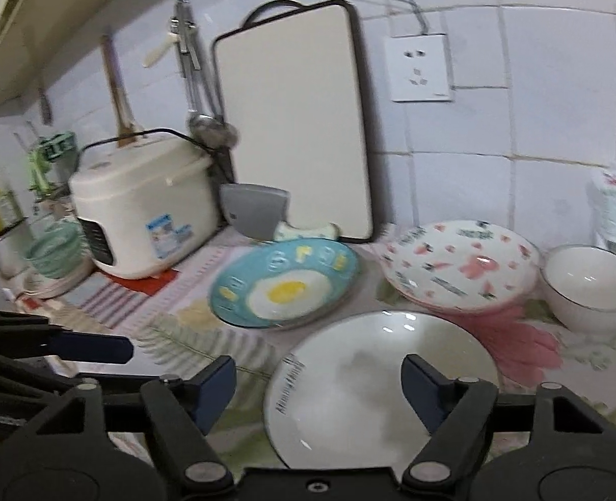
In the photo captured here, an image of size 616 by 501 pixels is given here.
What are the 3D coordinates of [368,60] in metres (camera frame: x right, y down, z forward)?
(0.083, -0.266, 0.479)

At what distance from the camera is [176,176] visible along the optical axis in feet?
1.962

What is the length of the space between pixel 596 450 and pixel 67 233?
0.881 m

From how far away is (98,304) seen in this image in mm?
589

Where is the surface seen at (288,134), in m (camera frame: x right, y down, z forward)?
(-0.031, -0.180, 0.574)

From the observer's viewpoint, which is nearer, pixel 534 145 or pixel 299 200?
pixel 534 145

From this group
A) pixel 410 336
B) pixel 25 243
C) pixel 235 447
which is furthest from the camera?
pixel 25 243

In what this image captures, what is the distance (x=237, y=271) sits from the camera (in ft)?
1.766

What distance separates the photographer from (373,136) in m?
0.535

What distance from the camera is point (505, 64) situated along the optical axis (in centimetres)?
38.3

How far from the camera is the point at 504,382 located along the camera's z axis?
0.975ft

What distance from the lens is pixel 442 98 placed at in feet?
1.472

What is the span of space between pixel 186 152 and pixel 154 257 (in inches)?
7.34

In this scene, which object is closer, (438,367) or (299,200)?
(438,367)

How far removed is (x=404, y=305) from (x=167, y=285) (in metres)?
0.379

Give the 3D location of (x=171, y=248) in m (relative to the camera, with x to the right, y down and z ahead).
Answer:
(-0.233, -0.005, 0.621)

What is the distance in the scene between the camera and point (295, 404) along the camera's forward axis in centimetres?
32.3

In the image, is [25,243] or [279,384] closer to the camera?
[279,384]

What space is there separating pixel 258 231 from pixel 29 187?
1002mm

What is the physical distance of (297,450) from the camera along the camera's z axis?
0.925 feet

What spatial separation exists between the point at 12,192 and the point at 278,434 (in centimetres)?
171.3

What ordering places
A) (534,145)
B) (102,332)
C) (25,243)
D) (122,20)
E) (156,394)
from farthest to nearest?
1. (25,243)
2. (122,20)
3. (102,332)
4. (534,145)
5. (156,394)

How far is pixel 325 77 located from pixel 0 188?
1.621 metres
